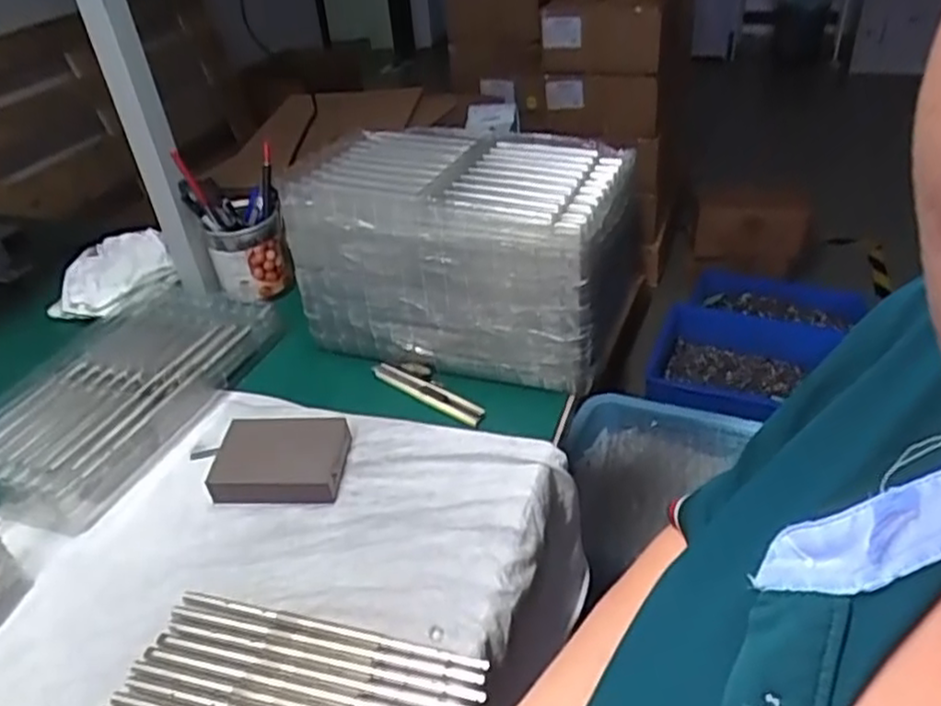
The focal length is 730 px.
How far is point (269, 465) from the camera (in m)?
0.574
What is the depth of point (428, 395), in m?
0.644
